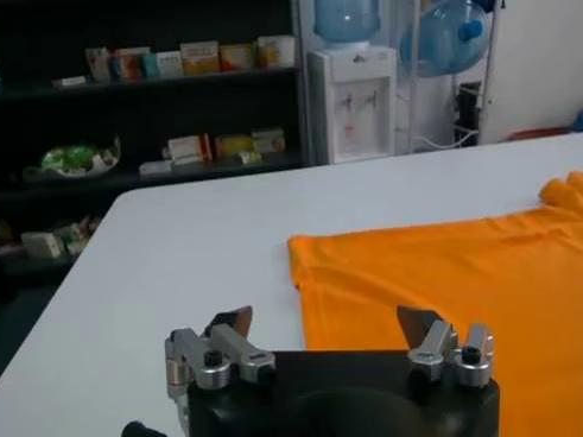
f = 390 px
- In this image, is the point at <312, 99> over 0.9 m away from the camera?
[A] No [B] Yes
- [B] Yes
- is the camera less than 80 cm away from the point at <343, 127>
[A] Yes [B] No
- [B] No
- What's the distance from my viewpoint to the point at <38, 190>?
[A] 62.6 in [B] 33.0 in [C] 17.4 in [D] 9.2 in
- [A] 62.6 in
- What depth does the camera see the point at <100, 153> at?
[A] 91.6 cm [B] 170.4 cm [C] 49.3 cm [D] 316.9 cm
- [B] 170.4 cm
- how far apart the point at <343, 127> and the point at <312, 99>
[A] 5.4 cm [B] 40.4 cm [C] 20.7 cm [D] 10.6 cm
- [C] 20.7 cm
